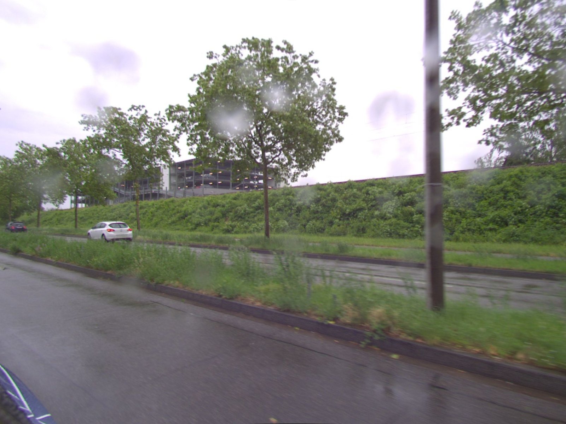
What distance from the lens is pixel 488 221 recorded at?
22736 millimetres

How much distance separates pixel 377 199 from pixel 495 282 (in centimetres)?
2122

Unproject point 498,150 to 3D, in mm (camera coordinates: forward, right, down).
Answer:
(53710, 33579, -9302)

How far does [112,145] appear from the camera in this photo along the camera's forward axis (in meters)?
28.9

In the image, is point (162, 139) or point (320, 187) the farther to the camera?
point (320, 187)

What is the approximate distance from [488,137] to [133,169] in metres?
26.7

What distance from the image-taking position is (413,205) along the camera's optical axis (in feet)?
93.2

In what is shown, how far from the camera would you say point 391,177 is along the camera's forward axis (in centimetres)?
3775

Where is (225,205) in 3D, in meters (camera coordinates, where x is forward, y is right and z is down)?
(47.72, -7.63, -0.90)

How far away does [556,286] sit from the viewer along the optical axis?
30.2 ft

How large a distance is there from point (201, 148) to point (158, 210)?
148 feet

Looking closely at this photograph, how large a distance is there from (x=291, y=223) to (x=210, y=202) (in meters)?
20.2

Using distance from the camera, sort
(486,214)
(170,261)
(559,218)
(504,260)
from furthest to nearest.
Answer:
(486,214) > (559,218) > (504,260) > (170,261)

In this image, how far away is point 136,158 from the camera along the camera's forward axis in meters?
33.6

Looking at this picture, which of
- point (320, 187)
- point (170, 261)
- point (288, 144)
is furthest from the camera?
point (320, 187)

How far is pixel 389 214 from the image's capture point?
2791 centimetres

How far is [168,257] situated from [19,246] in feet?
33.8

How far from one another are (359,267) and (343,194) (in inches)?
933

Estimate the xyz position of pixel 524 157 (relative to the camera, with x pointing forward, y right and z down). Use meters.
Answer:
(47.00, 32.95, -7.25)

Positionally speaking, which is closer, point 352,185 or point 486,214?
point 486,214

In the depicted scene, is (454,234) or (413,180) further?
(413,180)

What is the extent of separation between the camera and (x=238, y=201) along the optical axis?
47.8 metres

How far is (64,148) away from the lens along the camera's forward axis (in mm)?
37934
